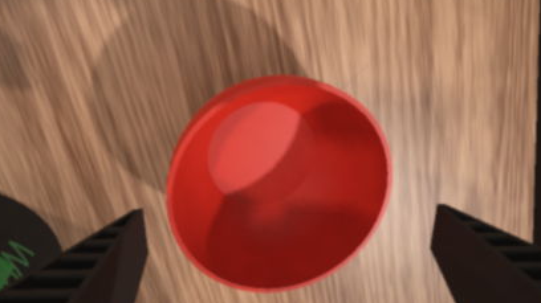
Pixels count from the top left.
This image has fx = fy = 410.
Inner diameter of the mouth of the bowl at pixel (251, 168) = 9.1 centimetres
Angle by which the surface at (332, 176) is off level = 53°
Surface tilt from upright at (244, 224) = 38°
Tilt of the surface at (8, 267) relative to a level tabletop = 87°
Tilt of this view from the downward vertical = 25°
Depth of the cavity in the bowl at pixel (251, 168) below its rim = 4.3 centimetres
